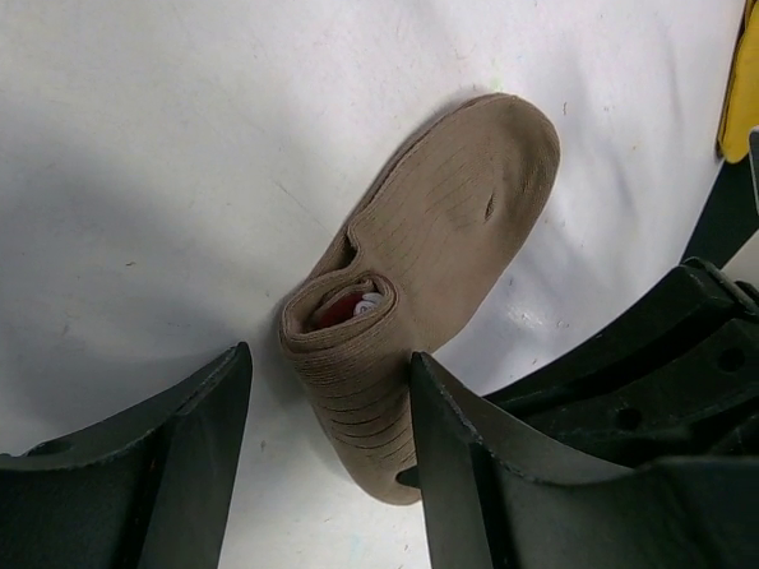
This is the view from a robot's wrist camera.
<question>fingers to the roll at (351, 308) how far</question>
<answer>approximately 2.1 centimeters</answer>
